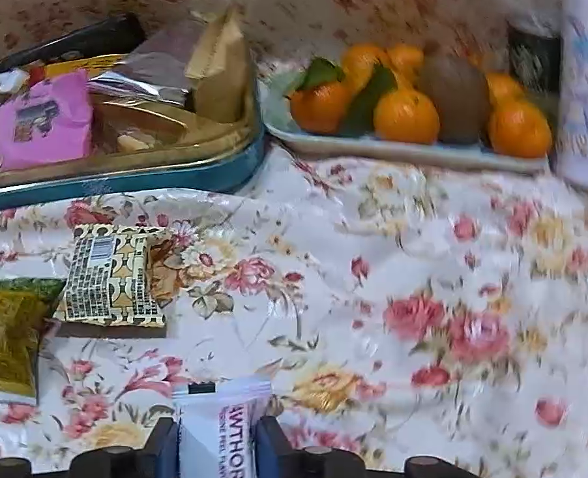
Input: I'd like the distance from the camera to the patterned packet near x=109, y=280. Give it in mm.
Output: ~199 millimeters.
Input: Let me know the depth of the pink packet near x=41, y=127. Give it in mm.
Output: ~266 millimeters.
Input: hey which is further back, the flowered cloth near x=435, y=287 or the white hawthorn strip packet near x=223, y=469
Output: The flowered cloth.
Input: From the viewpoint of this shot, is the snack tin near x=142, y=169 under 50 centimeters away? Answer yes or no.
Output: Yes.
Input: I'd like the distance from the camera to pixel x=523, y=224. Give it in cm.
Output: ~24.4 centimeters.
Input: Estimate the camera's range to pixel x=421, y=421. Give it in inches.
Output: ~6.6 inches.
